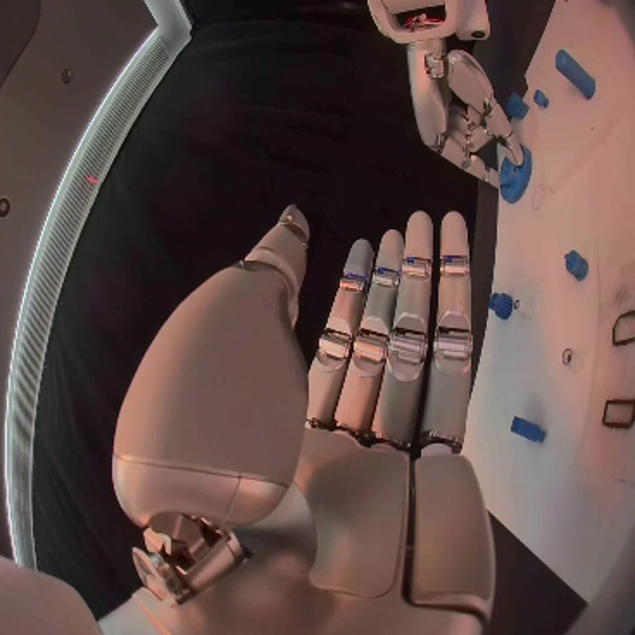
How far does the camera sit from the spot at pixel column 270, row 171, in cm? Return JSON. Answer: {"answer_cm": 67.2}
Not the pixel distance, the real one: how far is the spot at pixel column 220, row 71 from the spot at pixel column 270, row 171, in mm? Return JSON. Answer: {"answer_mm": 677}
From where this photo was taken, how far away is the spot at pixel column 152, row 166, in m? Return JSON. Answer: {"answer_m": 0.758}
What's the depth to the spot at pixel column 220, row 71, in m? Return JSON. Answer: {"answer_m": 0.817}
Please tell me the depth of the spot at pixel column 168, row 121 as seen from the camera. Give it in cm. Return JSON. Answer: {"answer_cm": 80.2}
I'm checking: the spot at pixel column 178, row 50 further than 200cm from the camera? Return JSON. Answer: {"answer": false}
